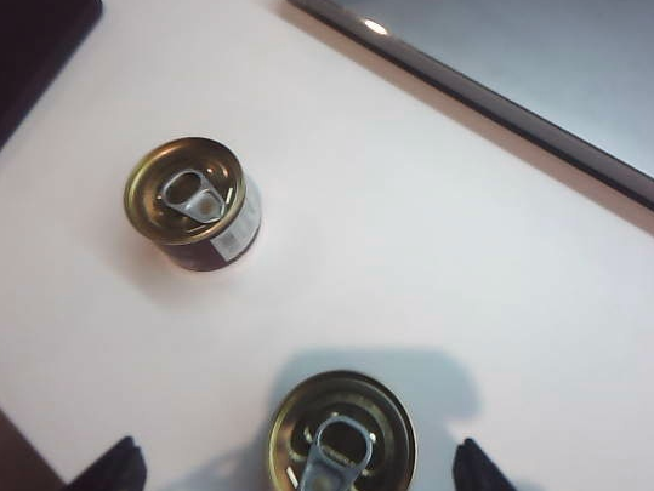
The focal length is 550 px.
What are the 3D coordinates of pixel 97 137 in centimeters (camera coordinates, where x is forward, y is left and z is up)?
(31.8, 12.9, 6.1)

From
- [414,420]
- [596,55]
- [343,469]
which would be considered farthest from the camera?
[596,55]

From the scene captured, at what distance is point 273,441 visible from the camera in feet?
0.66

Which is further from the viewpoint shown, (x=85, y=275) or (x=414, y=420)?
(x=85, y=275)

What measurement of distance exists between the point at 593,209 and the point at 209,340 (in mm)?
193

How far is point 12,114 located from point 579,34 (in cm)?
31.2

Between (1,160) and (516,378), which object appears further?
(1,160)

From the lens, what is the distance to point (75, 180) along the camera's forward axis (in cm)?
30.7

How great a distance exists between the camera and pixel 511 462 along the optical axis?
0.22 meters

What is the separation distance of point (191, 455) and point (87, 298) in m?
0.09

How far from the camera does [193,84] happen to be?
325 mm

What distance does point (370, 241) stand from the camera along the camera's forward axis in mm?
268

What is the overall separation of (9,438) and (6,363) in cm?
3.5

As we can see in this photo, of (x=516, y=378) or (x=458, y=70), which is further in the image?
(x=458, y=70)

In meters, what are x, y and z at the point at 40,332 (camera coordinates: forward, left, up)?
(0.272, 0.137, -0.042)

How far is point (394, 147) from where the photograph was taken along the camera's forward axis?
11.40 inches

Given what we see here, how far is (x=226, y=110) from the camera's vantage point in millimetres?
314

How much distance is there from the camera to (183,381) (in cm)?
25.2

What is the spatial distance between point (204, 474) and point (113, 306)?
9.3 cm

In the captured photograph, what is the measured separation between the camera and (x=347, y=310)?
0.26 m

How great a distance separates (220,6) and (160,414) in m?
0.25

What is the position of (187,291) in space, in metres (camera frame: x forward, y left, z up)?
(0.271, 0.067, -0.022)

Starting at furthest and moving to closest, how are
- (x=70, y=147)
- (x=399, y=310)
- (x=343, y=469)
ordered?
(x=70, y=147)
(x=399, y=310)
(x=343, y=469)
